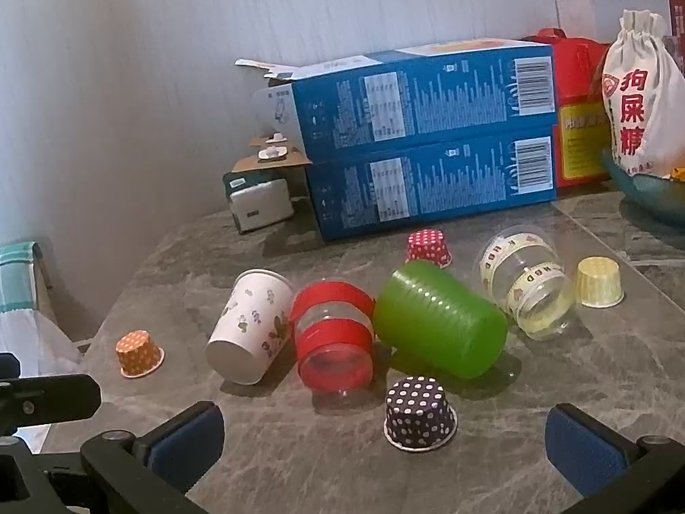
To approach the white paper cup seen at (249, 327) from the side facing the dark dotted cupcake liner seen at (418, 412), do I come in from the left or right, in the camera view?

right

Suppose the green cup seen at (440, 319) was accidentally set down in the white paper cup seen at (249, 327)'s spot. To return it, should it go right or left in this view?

right

